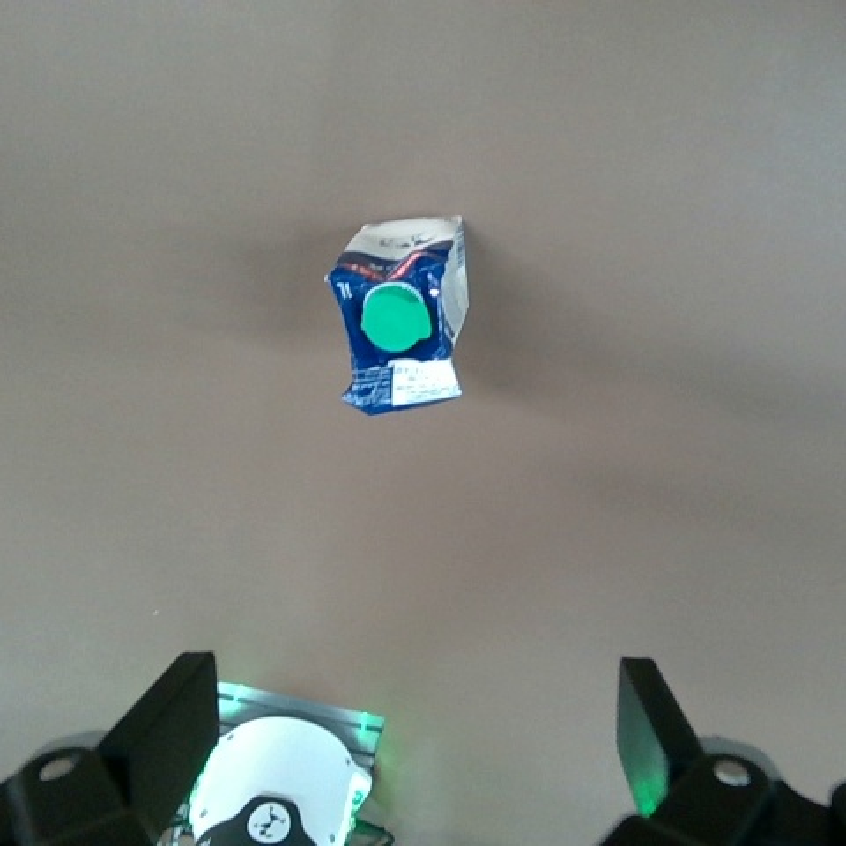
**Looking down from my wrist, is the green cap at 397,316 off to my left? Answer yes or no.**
yes

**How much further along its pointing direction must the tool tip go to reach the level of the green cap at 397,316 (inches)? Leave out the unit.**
7.3

